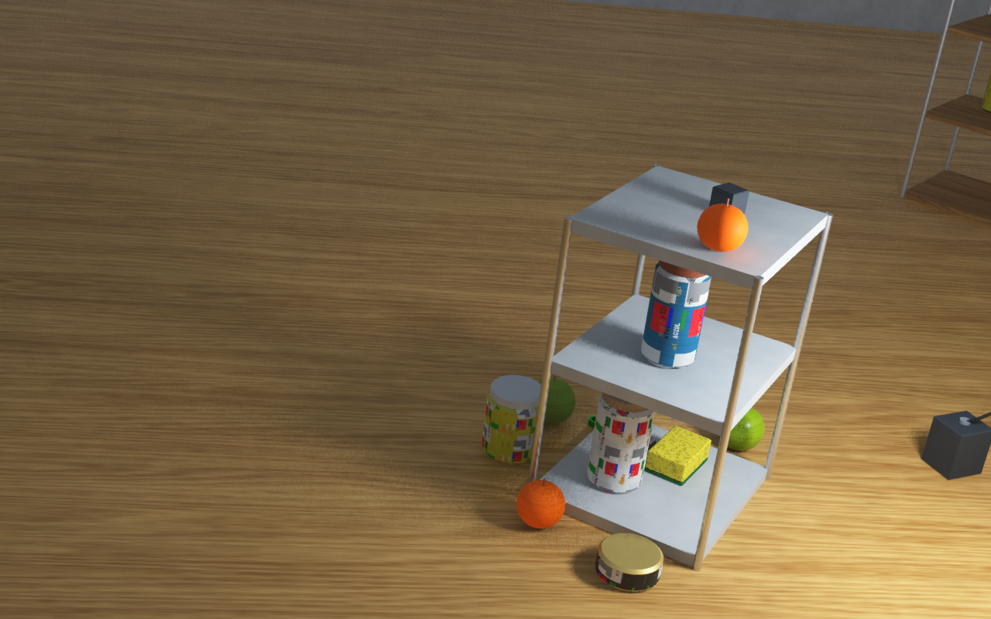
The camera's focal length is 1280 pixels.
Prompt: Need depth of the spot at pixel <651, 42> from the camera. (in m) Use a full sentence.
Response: The z-distance from the camera to the spot at pixel <651, 42> is 4.27 m.

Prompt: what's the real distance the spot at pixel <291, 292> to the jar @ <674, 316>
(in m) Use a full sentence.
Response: distance from the spot at pixel <291, 292> to the jar @ <674, 316> is roughly 0.87 m

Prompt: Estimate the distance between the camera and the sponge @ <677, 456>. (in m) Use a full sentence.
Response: The range from the camera to the sponge @ <677, 456> is 1.83 m.

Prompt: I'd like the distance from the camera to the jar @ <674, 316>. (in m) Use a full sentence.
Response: From the viewpoint of this photo, the jar @ <674, 316> is 1.67 m away.

